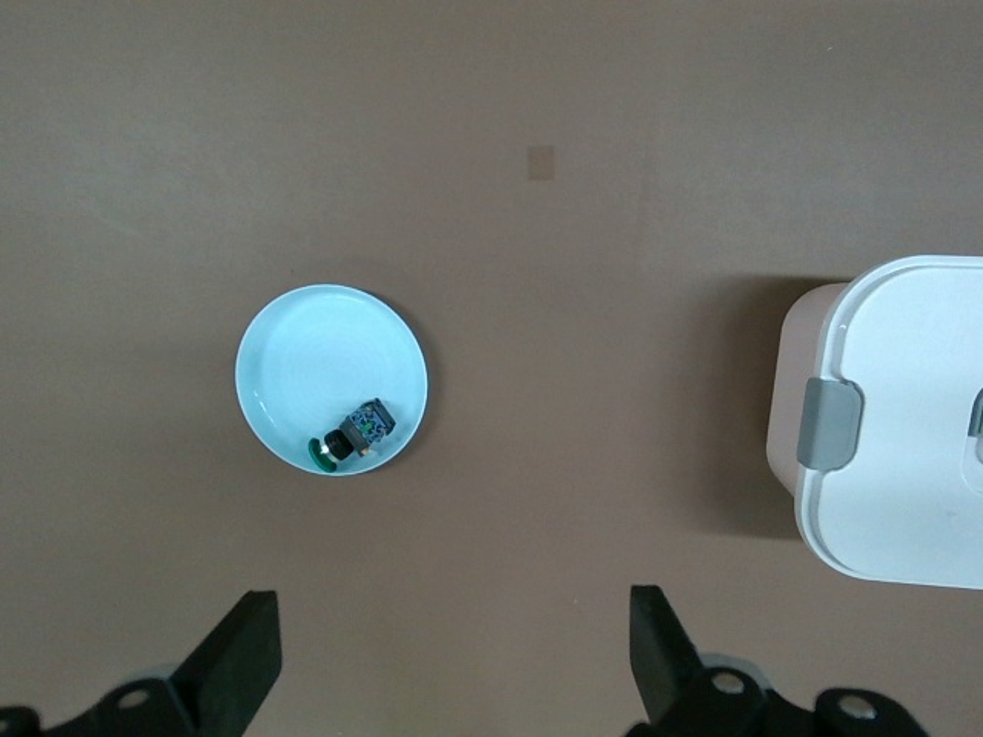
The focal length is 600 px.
Teleop here, how wide is the blue plate so I can set the jaws? Round it. Use a full sentence.
Answer: Width-wise, the blue plate comes in at 19 centimetres.
